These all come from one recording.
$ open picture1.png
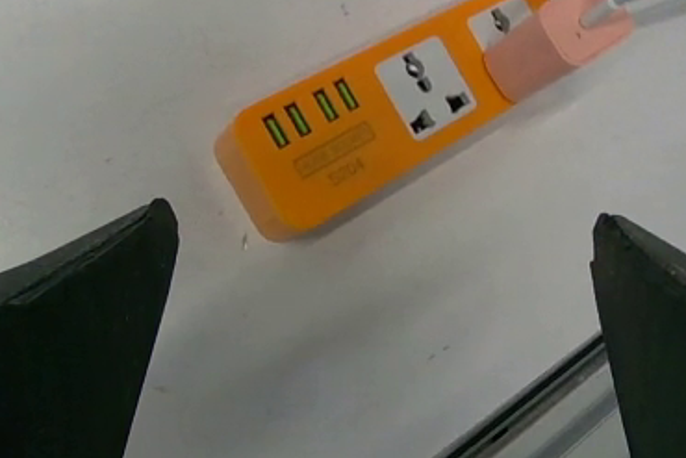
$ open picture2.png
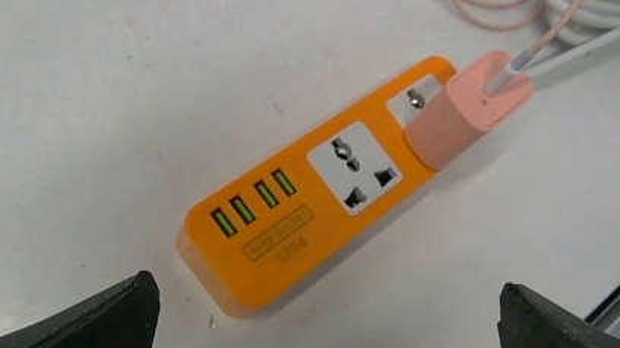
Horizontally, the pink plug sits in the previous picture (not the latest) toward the right.
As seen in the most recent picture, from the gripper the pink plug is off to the right.
